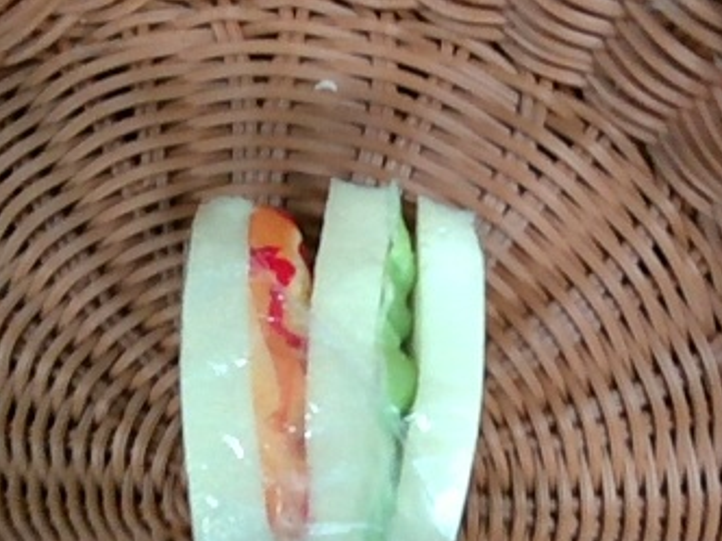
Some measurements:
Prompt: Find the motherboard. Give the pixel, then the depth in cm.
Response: I don't see the motherboard anywhere in the frame.

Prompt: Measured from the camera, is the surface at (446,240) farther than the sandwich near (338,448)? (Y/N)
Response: Y

